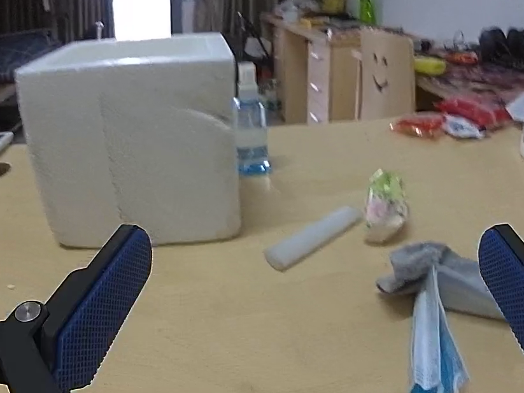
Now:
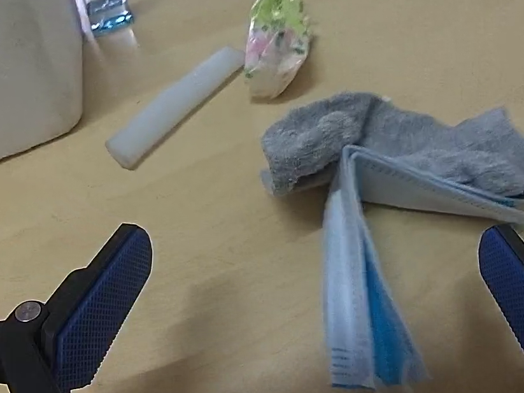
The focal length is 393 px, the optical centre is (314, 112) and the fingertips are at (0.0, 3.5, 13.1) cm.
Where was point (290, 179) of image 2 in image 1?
[404, 279]
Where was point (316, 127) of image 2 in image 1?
[421, 251]
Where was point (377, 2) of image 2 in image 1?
[453, 185]
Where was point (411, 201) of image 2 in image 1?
[470, 307]
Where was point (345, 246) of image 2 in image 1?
[427, 316]
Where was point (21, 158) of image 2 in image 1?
[186, 247]
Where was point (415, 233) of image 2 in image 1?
[472, 327]
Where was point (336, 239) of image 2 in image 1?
[421, 315]
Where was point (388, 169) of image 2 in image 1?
[456, 281]
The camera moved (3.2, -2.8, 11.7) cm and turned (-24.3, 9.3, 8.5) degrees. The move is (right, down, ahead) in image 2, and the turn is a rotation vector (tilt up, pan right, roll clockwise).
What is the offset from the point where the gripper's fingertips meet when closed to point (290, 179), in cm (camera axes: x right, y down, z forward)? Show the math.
Same point in image 1: (404, 279)
Lens distortion: too large to triangulate
Depth ≈ 13.1 cm
Right of the camera = (x - centre x) × depth / focal length = (290 - 314) × 13.1 / 393 = -0.8 cm
Down from the camera = (y - centre y) × depth / focal length = (179 - 112) × 13.1 / 393 = 2.2 cm
From the fingertips = (right, down, depth) - fingertips = (-0.8, 2.2, 13.1) - (0.0, 3.5, 13.1) = (-0.8, -1.3, 0.0) cm
Would closing now pinch that exact spot? maybe
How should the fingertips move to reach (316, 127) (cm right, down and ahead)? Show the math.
Same point in image 1: (421, 251)
Lens distortion: too large to triangulate
Depth ≈ 13.9 cm
Right of the camera = (x - centre x) × depth / focal length = (316 - 314) × 13.9 / 393 = 0.1 cm
Down from the camera = (y - centre y) × depth / focal length = (127 - 112) × 13.9 / 393 = 0.5 cm
From the fingertips = (right, down, depth) - fingertips = (0.1, 0.5, 13.9) - (0.0, 3.5, 13.1) = (0.1, -3.0, 0.8) cm
Would closing now pinch that exact spot? no
